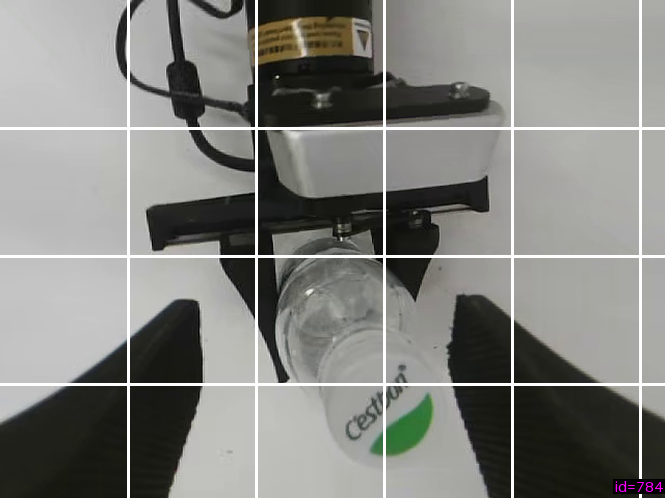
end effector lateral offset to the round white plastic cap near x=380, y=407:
Right 0.5 in
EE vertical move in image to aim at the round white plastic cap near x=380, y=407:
Down
